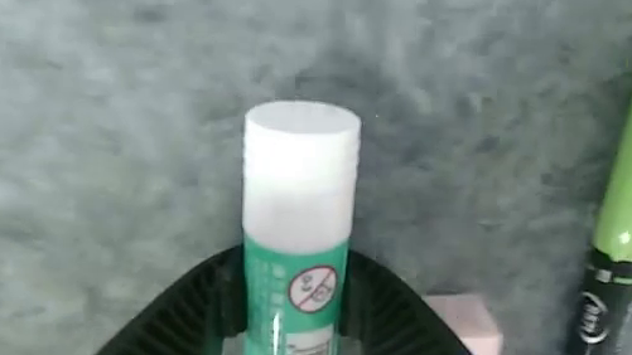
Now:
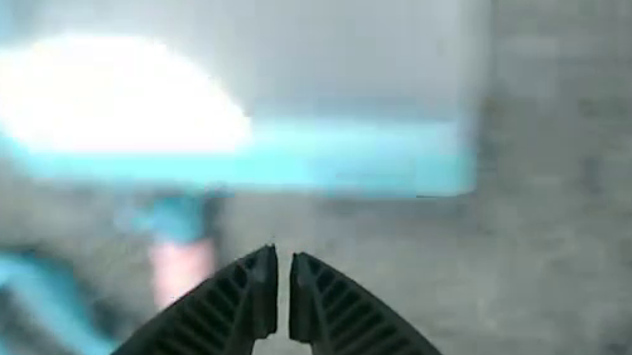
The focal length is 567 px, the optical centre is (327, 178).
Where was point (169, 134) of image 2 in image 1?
out of view
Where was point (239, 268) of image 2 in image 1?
on the gripper
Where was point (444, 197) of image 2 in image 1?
out of view
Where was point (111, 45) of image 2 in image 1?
out of view
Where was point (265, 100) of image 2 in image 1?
out of view
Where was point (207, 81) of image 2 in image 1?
out of view
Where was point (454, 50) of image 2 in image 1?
out of view
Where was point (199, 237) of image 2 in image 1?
out of view
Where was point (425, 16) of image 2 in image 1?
out of view
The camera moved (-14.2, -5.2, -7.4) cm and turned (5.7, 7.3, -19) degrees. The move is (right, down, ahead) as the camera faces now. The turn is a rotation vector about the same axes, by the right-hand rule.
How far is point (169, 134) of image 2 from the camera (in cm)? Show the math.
In image 1: out of view, so can't triangulate
Estimated depth ~ 16.4 cm
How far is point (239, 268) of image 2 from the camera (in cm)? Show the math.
In image 1: it moves with the camera, so can't triangulate
Estimated depth ~ 12.2 cm
